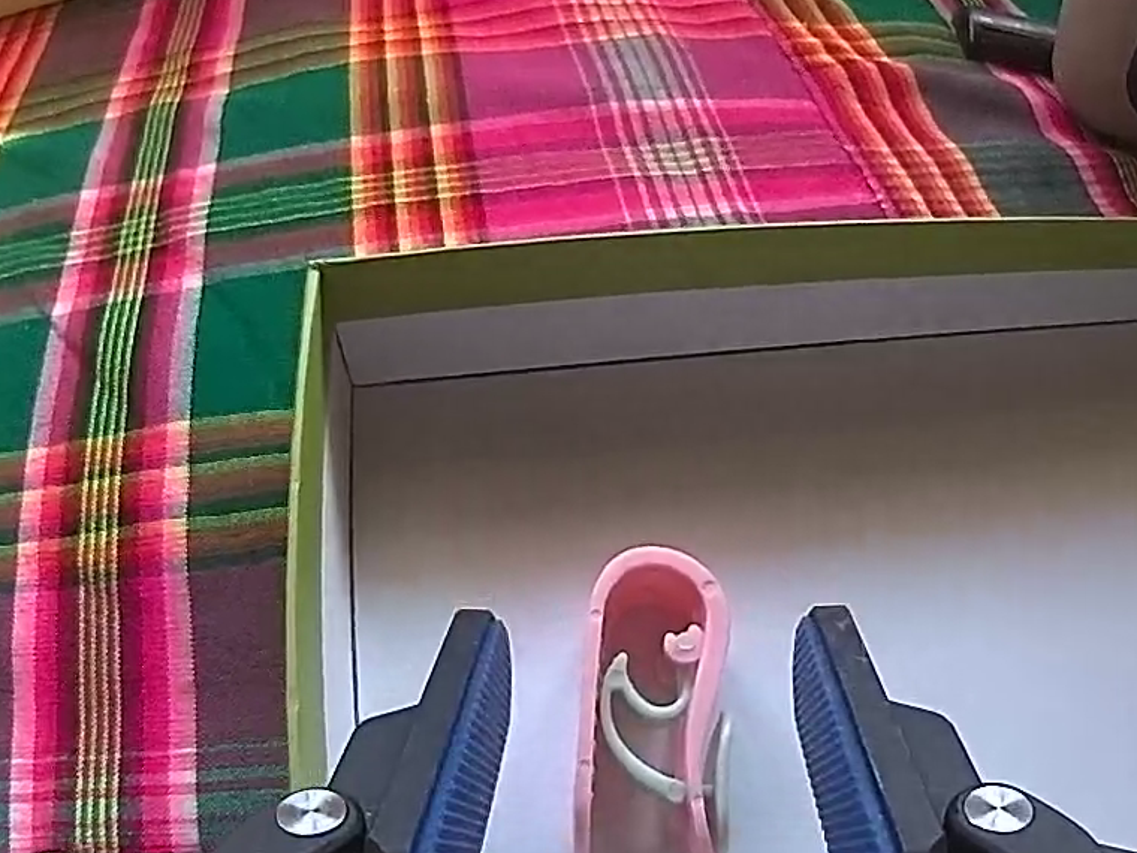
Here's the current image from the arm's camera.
(1) Measured side to side, is the pink clip at <660, 614> larger than 8.7 millimetres? (Y/N)
Solution: Y
(2) Can you measure the white shallow box at <934, 425> to the pink-green plaid cloth at <20, 560>? Use millimeters. Roughly is fine.
Solution: 185
(3) If I'm looking through this camera, how far away is the pink-green plaid cloth at <20, 560>? Use millimeters. Roughly is fine.
Solution: 147
(4) Find the depth of the white shallow box at <934, 425>. Use millimeters. Roughly is fine.
Solution: 181
